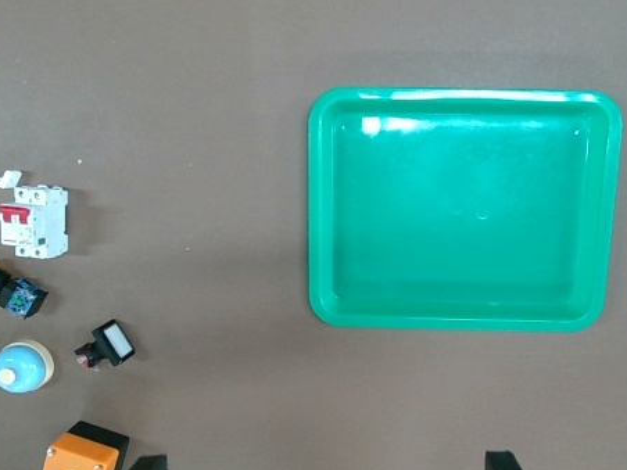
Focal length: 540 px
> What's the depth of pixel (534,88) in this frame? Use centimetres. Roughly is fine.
57
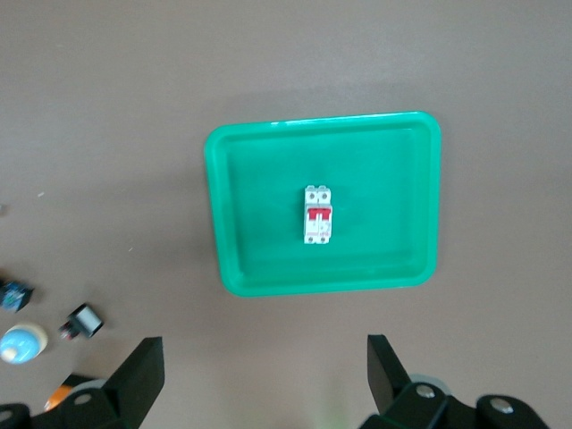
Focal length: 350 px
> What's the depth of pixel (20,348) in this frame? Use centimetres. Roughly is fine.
56
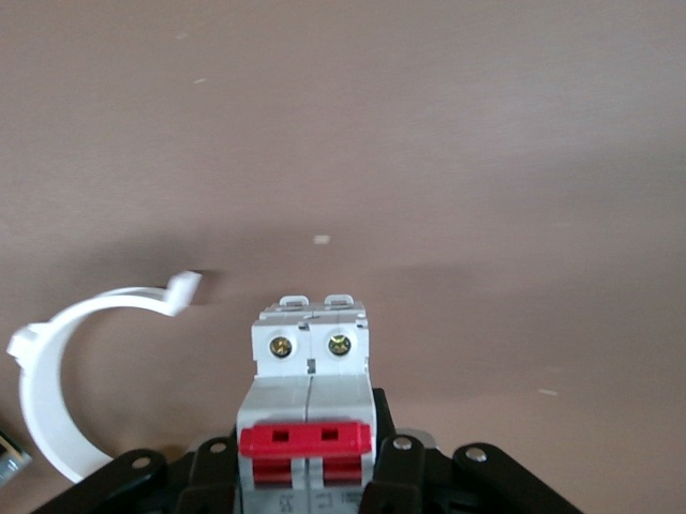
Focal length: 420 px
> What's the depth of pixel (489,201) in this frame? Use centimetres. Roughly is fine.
22
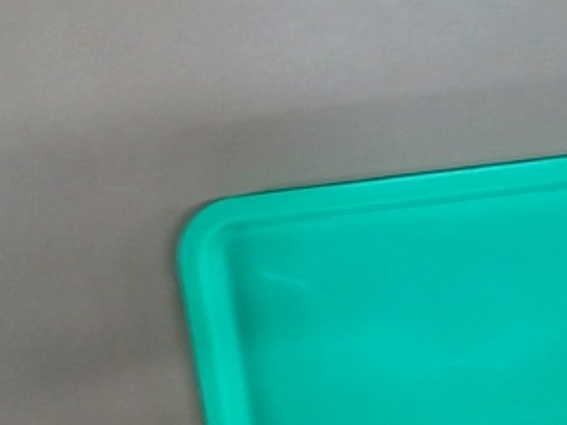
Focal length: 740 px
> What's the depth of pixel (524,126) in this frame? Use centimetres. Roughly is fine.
45
